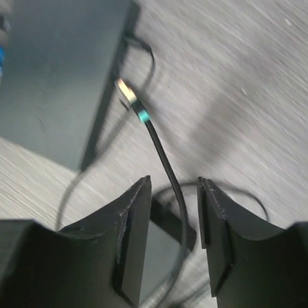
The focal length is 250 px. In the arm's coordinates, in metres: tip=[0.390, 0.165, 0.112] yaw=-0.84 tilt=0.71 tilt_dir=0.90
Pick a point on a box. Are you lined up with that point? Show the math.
Box: at (56, 70)
Where the gripper would land if it went straight down: (190, 155)
Gap right in the image: about -0.115 m
Gap up in the image: about 0.077 m
Image right, in the arm's axes = (cos(yaw), sin(yaw)) = (cos(-0.84), sin(-0.84)) = (0.667, -0.745)
Image up, in the arm's axes = (-sin(yaw), cos(yaw)) = (0.745, 0.667)
Move = gap right * image right + gap up * image up = -0.115 * (0.667, -0.745) + 0.077 * (0.745, 0.667) = (-0.019, 0.137) m
Goal = tip + move = (0.390, 0.165) + (-0.019, 0.137) = (0.371, 0.302) m
Distance to move = sqrt((-0.019)^2 + 0.137^2) = 0.138 m
Lined up (within 0.02 m)? 0.138 >= 0.02, so no
